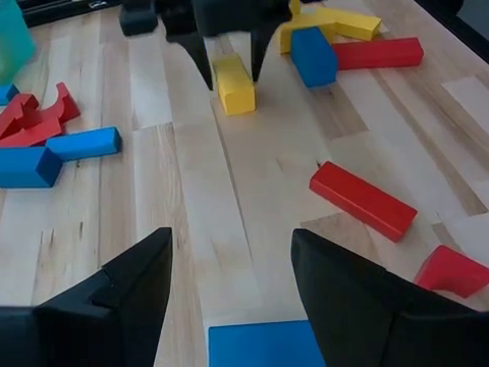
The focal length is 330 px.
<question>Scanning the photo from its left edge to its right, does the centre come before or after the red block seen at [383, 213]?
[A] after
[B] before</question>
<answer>B</answer>
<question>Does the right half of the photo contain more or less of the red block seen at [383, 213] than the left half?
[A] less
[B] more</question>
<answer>B</answer>
